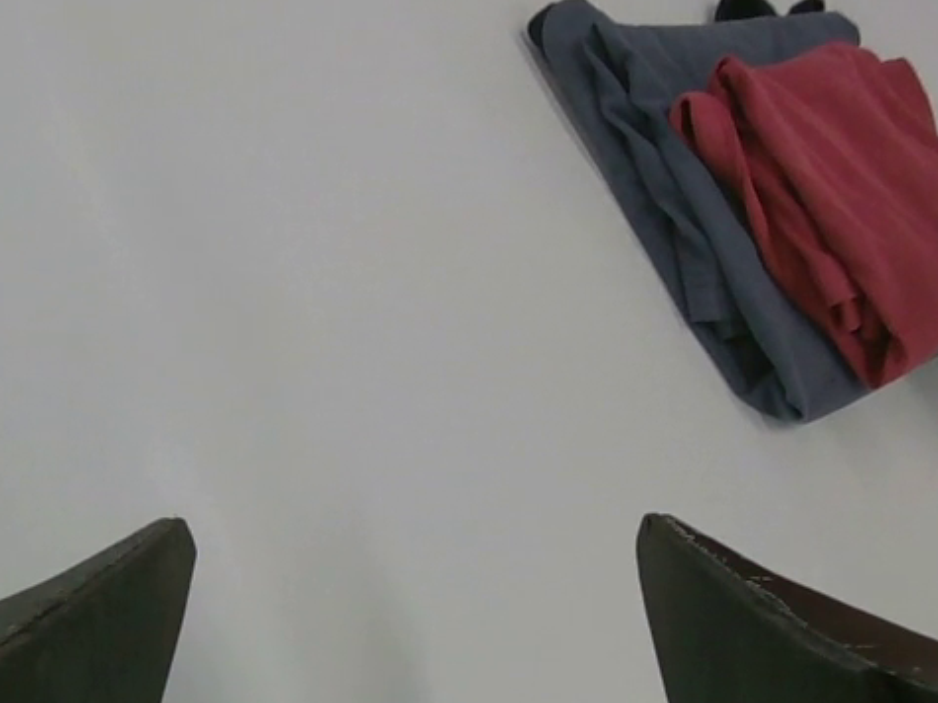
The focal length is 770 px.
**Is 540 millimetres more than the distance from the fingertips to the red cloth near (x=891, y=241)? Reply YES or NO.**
YES

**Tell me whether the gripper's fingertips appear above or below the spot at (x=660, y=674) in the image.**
above

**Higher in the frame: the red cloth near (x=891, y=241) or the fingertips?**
the red cloth near (x=891, y=241)

